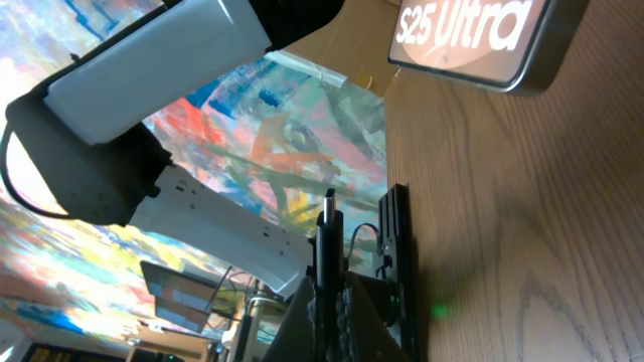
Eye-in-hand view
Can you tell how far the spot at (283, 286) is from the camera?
~37.3 cm
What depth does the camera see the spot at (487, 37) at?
~7.8 cm
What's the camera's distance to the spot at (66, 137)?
~25.0 cm
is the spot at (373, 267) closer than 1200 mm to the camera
yes
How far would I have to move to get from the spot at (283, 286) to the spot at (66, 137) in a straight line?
~25.0 cm
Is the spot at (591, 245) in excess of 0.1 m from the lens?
yes
